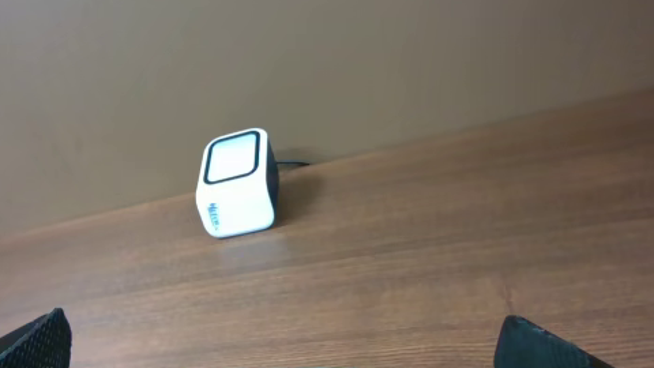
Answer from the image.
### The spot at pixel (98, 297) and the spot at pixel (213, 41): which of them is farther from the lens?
the spot at pixel (213, 41)

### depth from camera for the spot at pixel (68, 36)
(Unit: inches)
22 inches

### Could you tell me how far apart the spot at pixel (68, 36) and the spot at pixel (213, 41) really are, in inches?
8 inches

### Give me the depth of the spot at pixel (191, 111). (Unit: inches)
24 inches

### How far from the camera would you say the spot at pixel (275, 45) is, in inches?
22 inches

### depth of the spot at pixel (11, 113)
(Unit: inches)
25 inches

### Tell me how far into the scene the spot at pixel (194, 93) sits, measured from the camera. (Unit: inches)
24 inches

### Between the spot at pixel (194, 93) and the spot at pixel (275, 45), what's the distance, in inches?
5 inches

